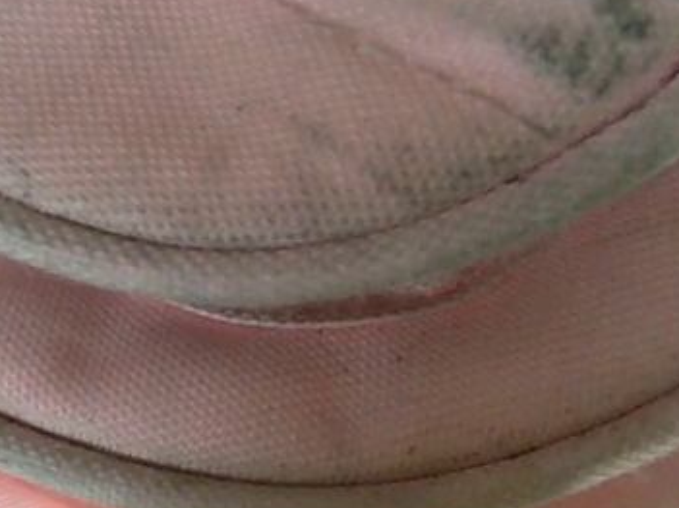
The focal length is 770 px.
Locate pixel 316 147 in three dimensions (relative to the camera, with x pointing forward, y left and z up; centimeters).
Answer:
(7.9, 0.3, 1.1)

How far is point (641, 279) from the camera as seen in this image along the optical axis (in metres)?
0.09

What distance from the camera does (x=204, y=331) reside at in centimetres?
8.3

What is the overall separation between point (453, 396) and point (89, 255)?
4.2 centimetres

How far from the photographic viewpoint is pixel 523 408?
0.09 m

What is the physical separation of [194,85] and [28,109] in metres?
0.02

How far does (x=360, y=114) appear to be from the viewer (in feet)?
0.26

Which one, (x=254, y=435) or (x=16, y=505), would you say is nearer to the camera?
(x=254, y=435)

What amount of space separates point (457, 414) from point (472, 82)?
0.04 metres

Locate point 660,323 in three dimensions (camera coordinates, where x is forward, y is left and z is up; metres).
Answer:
(0.089, -0.035, -0.008)

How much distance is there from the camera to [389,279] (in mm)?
79

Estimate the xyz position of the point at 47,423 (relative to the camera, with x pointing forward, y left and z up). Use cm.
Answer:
(8.0, 3.2, -1.9)

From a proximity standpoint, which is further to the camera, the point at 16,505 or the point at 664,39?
the point at 16,505

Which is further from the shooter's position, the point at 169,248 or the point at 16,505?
the point at 16,505

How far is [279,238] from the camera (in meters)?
0.08

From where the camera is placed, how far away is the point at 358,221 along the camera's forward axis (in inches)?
3.07

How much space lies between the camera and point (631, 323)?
0.09 metres

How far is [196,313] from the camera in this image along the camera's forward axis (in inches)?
3.27

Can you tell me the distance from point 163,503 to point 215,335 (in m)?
0.02

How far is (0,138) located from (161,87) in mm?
17

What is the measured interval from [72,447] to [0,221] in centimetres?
2.6
